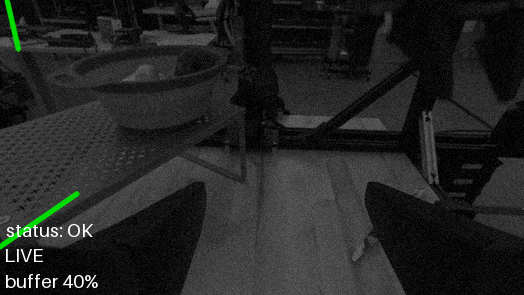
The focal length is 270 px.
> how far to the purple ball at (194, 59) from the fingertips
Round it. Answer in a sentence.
The purple ball at (194, 59) is 29 cm away.
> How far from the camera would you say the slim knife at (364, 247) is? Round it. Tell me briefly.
Roughly 39 cm from the viewpoint.
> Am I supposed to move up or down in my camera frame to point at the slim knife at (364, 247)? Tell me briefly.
In the picture, down.
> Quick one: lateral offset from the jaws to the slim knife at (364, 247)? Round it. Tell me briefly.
Around 14 cm to the right.
